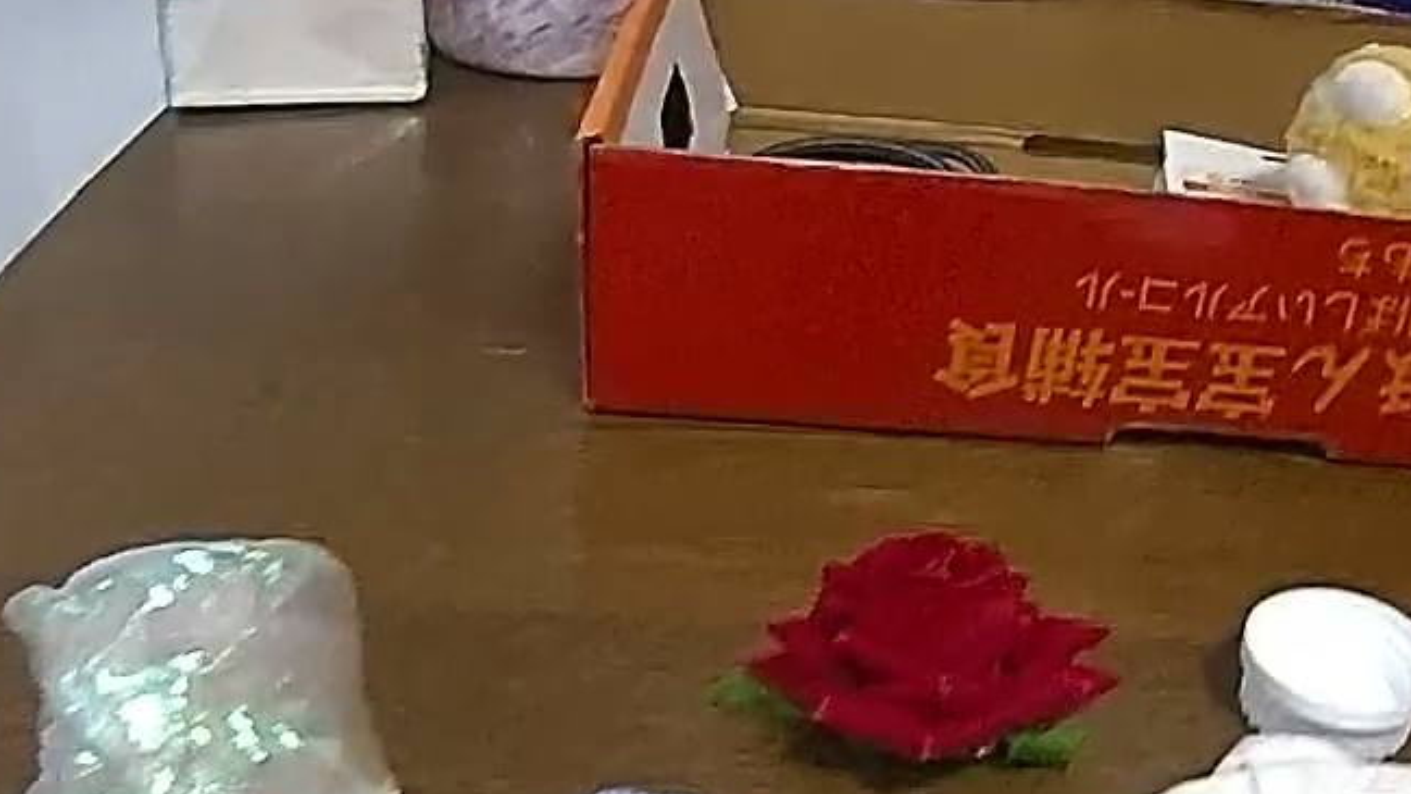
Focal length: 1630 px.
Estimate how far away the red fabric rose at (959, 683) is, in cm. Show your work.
Actual size: about 5.6 cm
Opposite edges: (816, 588), (1069, 757)
Size in pixels = sqrt((1069 - 816)^2 + (757 - 588)^2) = 304 px
Depth = focal length * actual size / size in pixels = 1630 * 5.6 / 304 = 30.0 cm
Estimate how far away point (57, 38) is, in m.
0.74
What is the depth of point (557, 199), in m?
0.53
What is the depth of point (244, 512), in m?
0.35
